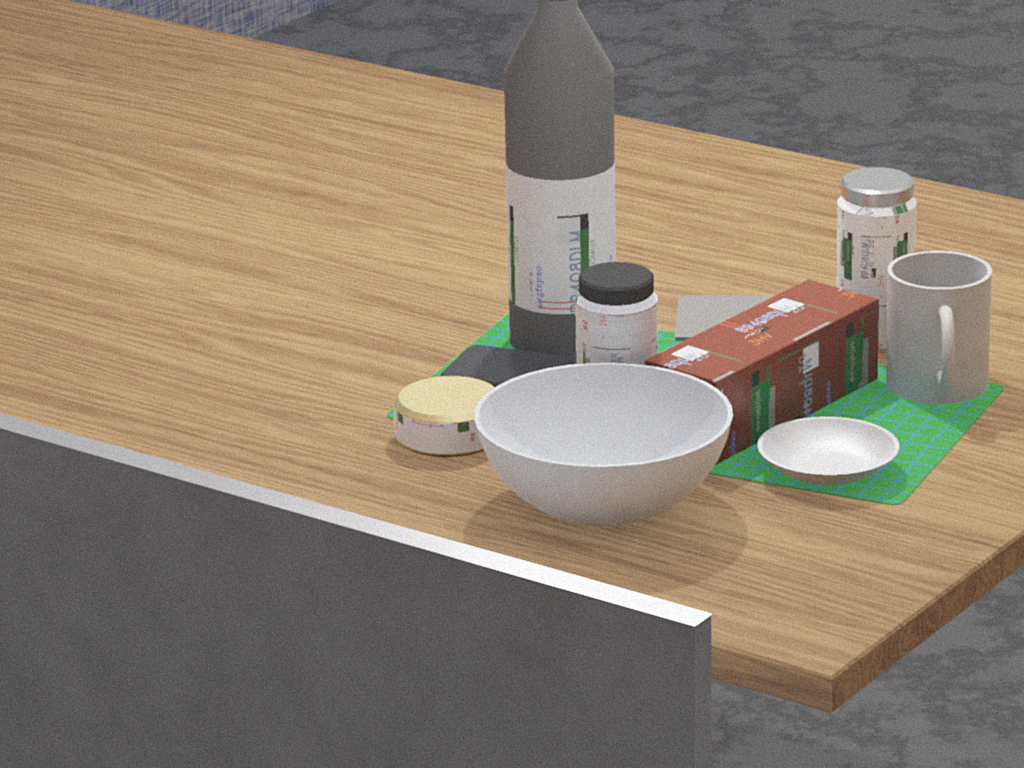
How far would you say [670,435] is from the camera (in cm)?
311.8

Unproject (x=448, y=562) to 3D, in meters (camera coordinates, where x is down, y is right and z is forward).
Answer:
(0.118, -0.042, 2.717)

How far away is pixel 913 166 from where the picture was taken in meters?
5.910

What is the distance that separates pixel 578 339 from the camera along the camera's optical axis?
3.162m

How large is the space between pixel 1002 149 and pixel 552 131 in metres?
2.801

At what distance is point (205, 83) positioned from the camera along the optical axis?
13.078ft

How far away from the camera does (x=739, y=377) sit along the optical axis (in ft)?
10.266

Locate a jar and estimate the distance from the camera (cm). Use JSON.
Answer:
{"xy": [874, 232], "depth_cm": 328.6}

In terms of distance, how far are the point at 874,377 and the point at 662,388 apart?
23.1cm

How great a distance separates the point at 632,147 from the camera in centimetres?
379.5

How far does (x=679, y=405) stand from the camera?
311.7cm

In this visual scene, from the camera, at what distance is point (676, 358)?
3.149 meters

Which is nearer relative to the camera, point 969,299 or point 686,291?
point 969,299

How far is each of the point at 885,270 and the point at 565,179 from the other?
269 millimetres

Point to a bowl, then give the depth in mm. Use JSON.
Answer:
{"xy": [828, 449], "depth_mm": 3147}

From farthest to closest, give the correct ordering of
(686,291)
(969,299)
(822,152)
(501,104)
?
1. (822,152)
2. (501,104)
3. (686,291)
4. (969,299)

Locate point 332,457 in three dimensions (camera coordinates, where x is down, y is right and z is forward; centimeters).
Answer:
(5.7, -13.8, 316.5)

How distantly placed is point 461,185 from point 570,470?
30.95 inches

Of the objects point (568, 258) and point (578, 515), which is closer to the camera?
point (578, 515)
